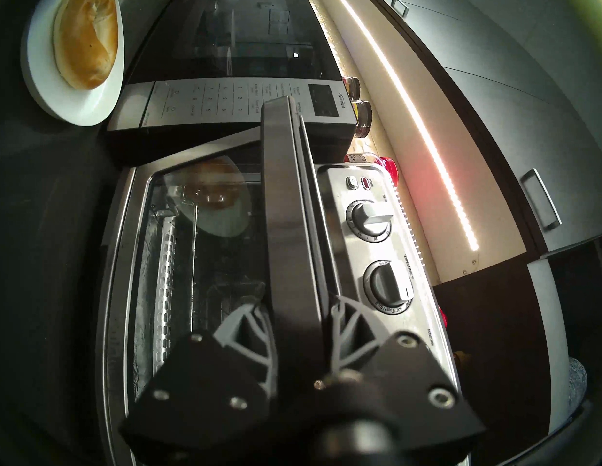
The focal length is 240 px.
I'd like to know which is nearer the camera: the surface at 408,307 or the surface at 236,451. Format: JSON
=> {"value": "surface at 236,451"}
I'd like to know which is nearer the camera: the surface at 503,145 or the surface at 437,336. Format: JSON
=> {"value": "surface at 437,336"}
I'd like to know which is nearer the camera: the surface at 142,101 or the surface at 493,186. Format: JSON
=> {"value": "surface at 142,101"}
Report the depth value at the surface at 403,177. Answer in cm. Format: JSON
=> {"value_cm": 76.3}
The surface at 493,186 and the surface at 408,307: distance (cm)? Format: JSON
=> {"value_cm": 37.4}
